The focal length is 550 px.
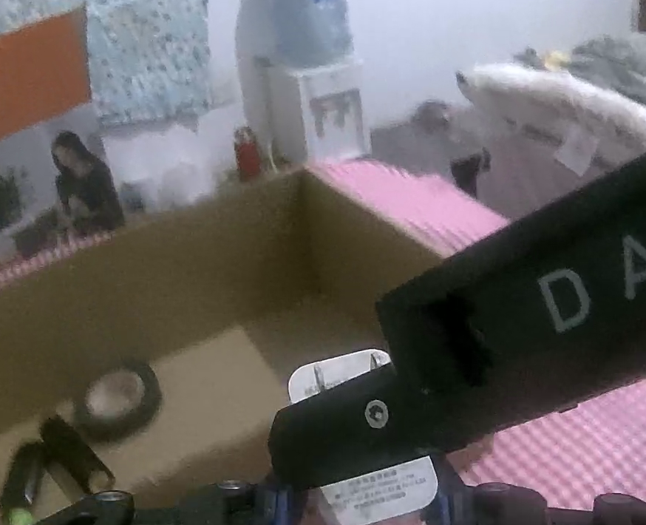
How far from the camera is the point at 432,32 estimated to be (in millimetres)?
2021

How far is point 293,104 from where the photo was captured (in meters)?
1.739

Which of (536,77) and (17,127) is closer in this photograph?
(536,77)

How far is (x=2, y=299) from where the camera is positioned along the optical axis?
0.316 metres

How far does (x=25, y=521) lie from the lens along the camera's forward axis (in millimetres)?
266

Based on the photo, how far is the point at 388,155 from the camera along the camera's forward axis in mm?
1893

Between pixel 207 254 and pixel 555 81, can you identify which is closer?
pixel 207 254

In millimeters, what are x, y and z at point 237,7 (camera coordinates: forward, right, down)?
(1685, -289, -848)

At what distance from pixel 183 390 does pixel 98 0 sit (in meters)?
1.531

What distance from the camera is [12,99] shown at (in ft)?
3.056

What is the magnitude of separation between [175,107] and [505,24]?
4.621 feet

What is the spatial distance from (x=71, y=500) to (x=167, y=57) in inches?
63.54

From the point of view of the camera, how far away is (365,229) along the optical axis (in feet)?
1.167

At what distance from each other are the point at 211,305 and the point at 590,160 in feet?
1.701

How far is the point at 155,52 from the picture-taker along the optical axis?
1.621 m

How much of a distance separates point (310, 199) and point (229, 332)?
0.116 metres

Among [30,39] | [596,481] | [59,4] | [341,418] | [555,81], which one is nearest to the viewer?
[341,418]

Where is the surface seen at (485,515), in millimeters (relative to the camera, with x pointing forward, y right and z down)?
(92, 30, 46)

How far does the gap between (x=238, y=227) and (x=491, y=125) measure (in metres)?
0.566

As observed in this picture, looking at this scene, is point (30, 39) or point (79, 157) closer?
point (30, 39)

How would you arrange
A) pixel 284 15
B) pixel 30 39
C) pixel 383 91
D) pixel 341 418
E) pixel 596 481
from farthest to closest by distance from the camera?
pixel 383 91 > pixel 284 15 > pixel 30 39 > pixel 596 481 > pixel 341 418

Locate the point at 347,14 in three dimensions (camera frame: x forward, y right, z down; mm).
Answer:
(1675, 67, -808)

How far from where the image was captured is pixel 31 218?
1.057 metres
